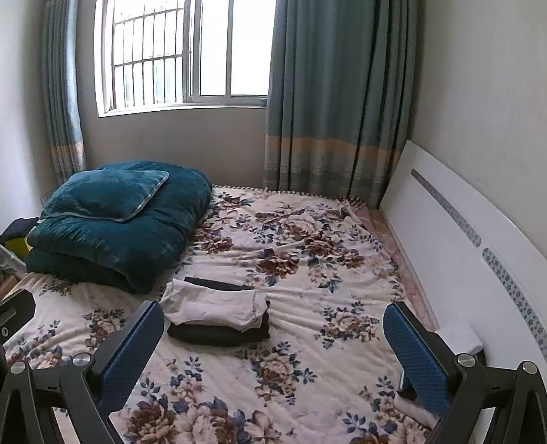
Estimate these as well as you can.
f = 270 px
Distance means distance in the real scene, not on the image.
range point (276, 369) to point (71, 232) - 97.4 centimeters.
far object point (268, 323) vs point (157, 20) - Point (157, 20).
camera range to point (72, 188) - 110.4 centimeters.
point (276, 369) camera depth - 73.0 centimeters.
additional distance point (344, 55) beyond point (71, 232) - 48.3 centimeters.
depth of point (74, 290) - 87.2 centimeters.
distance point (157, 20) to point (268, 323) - 227.8 centimeters.
